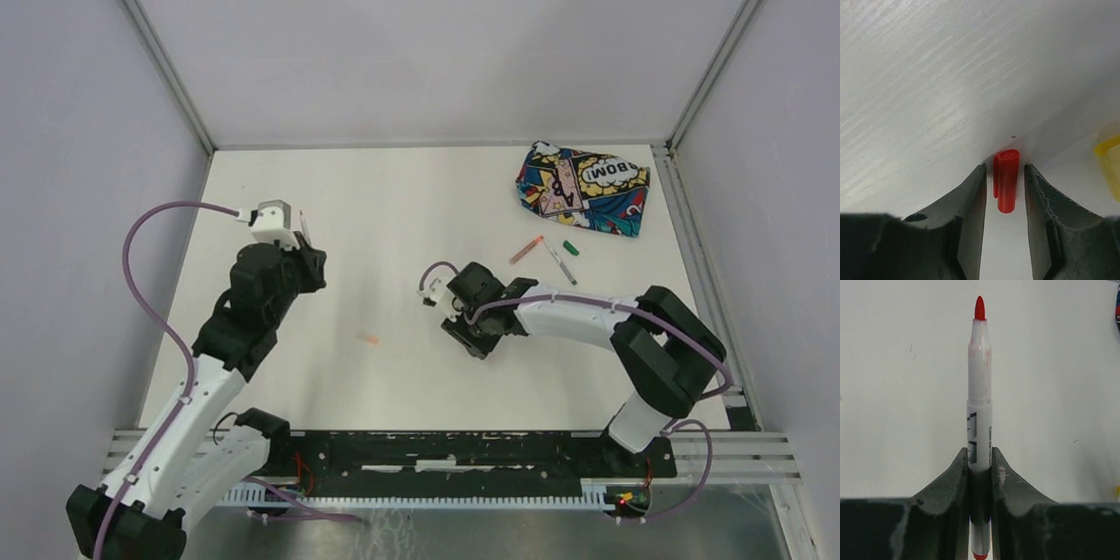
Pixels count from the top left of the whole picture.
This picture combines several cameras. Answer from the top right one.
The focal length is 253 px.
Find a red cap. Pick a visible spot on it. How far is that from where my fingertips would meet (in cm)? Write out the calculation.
Where the fingertips would meet: pixel (1005, 169), depth ≈ 15.0 cm
Red cap: pixel (1005, 181), depth ≈ 14.6 cm
Forward = object depth − fingertip depth = 14.6 − 15.0 = -0.4 cm
Right of the fingertips ≈ 0.0 cm
Down from the fingertips ≈ 0.7 cm
Distance = √(forward² + right² + down²) = √((-0.4)² + 0.0² + 0.7²) = 0.8 cm
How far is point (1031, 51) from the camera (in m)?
0.117
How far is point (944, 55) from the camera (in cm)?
11.9
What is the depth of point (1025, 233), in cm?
17.7
